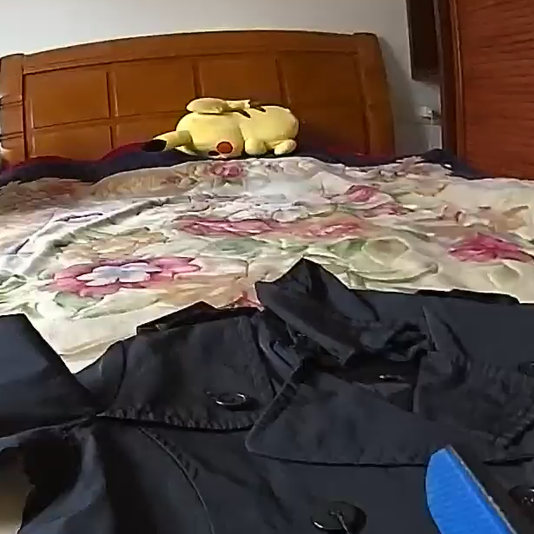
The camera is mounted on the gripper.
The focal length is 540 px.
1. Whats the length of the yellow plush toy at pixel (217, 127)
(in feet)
1.2 feet
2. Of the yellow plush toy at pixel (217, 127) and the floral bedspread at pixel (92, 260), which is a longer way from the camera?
The yellow plush toy
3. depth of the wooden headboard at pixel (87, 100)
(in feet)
5.7 feet
